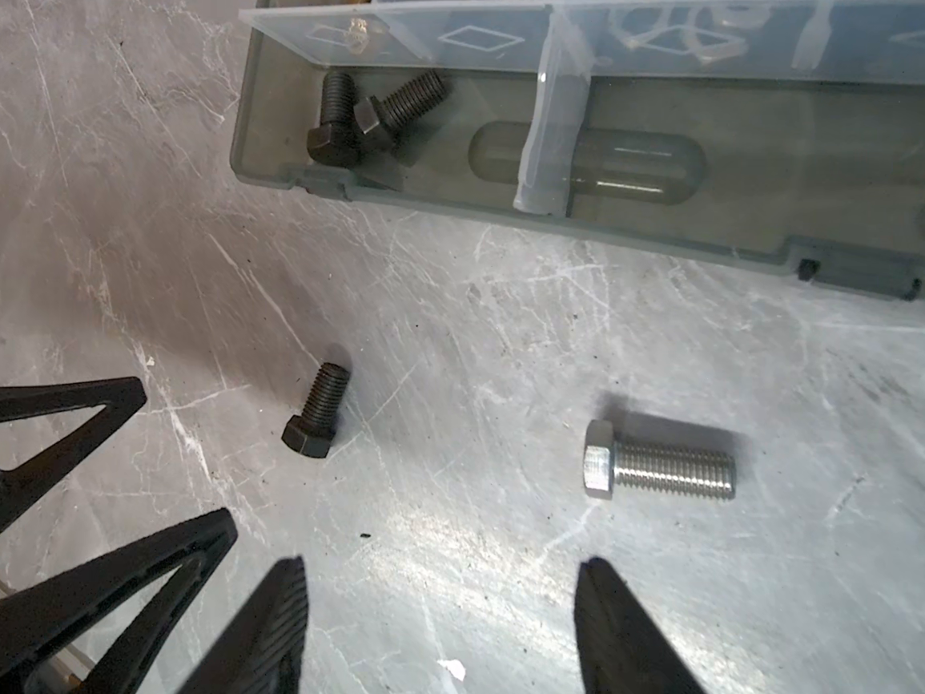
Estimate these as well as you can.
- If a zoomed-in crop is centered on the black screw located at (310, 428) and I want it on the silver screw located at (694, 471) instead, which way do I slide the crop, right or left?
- Right.
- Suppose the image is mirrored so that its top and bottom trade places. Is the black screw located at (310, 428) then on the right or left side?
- Left.
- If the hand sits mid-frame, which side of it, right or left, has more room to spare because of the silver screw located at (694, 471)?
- Left.
